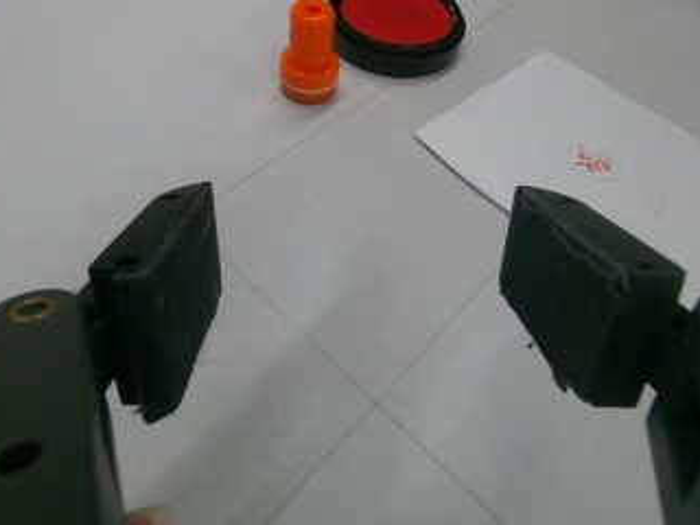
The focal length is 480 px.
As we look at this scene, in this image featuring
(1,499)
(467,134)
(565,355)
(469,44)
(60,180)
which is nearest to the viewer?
(1,499)

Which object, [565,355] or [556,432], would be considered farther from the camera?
[556,432]

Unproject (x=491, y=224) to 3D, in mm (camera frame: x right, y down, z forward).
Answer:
(53, -14, 181)

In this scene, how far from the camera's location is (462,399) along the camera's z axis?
143mm

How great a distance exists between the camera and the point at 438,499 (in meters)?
0.126

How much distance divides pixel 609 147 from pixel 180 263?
0.200 m

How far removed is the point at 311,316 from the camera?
5.94 inches

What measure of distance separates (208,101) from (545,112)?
15.1cm

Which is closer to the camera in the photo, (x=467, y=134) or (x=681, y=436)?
(x=681, y=436)

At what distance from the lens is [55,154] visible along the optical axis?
173 mm

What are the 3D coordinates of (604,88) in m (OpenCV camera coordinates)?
(0.125, -0.086, 0.237)

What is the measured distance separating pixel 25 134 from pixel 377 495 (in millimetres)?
180

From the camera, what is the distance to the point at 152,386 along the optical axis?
0.262 ft

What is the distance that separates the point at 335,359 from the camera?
14.4cm

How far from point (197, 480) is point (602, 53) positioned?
27.4 cm

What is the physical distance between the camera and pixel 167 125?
0.188 m

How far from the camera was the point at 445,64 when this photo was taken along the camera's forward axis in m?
0.230
